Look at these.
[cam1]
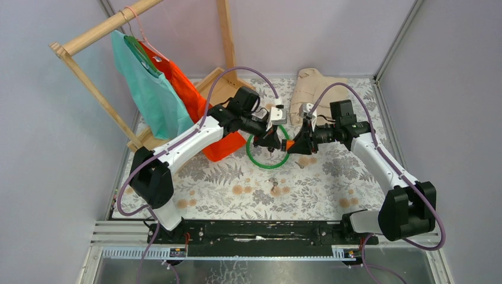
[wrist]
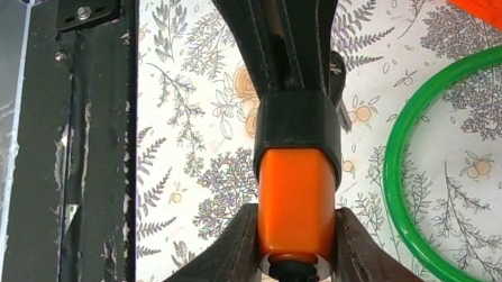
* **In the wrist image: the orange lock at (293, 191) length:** 27 millimeters
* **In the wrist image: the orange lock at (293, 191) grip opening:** 18 millimeters
